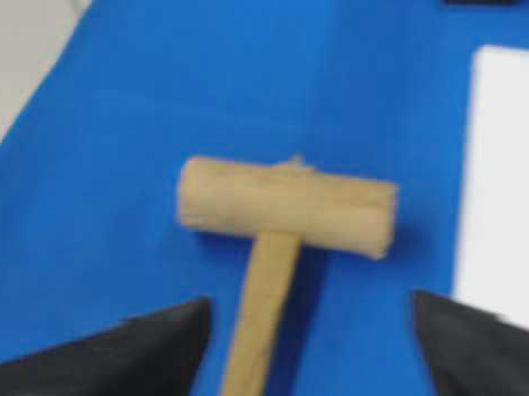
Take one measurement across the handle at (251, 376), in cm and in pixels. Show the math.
Real size ≈ 1.9 cm
Opposite edges: (227, 370), (266, 380)
Apparent size = √((266 - 227)² + (380 - 370)²) = 40 px
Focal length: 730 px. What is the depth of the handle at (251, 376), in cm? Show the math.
Depth = focal length × real size / apparent size = 730 × 1.9 / 40 = 34.7 cm
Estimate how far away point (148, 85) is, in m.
0.50
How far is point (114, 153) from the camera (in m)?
0.47
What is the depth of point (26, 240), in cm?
42.6
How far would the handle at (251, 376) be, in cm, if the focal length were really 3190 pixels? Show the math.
Depth = focal length × real size / apparent size = 3190 × 1.9 / 40 = 151.5 cm
